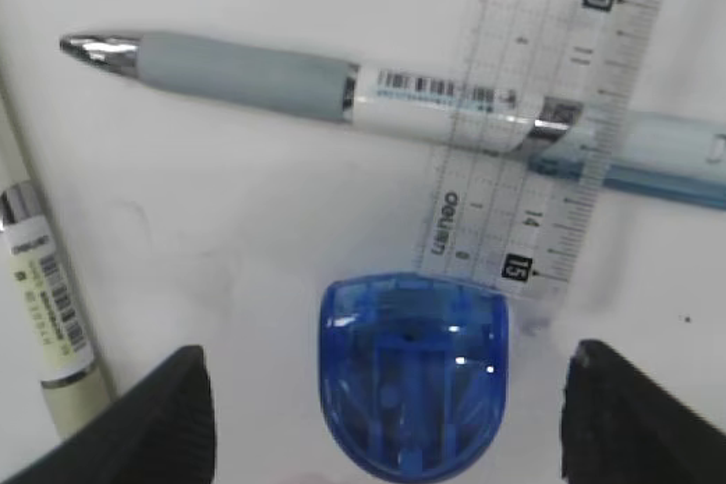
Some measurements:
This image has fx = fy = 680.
- Tell me how far the end effector's fingertips are from the blue pencil sharpener. Use cm.
- 1.3 cm.
